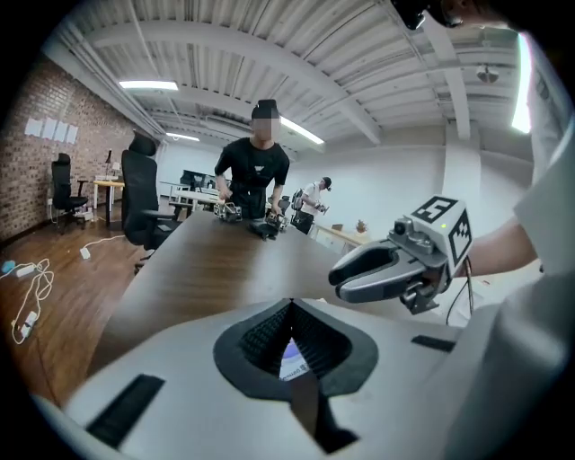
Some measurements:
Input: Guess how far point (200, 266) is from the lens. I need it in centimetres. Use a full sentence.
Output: The distance from the camera to point (200, 266) is 29.3 centimetres.
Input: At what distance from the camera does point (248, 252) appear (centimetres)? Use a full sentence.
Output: Relative to the camera, point (248, 252) sits at a depth of 45.8 centimetres.
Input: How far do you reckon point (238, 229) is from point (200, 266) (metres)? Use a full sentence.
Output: Taking depth into account, point (238, 229) and point (200, 266) are 0.414 metres apart.
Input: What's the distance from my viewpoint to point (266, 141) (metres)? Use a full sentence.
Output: From the lens, point (266, 141) is about 0.764 metres away.
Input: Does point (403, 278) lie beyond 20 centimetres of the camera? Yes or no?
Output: No
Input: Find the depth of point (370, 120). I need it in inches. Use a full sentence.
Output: In this image, the depth of point (370, 120) is roughly 75.2 inches.
